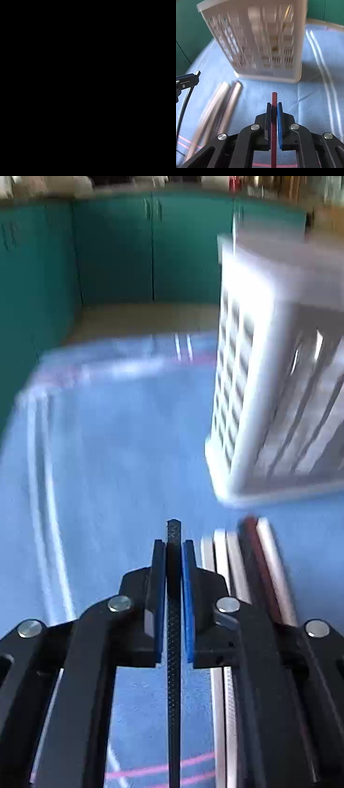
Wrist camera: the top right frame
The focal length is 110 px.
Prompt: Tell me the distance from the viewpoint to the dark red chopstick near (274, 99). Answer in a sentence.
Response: The camera's distance to the dark red chopstick near (274, 99) comes out to 13.3 centimetres.

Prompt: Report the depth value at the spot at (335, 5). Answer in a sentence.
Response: The range from the camera to the spot at (335, 5) is 92.5 centimetres.

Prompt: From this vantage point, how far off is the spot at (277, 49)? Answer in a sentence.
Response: Seen from the camera, the spot at (277, 49) lies at a depth of 14.0 centimetres.

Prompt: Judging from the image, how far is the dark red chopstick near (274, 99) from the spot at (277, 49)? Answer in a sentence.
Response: distance from the dark red chopstick near (274, 99) to the spot at (277, 49) is roughly 6.5 centimetres

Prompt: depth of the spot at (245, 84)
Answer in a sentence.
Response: Looking through the camera, the spot at (245, 84) is about 21.2 centimetres away.

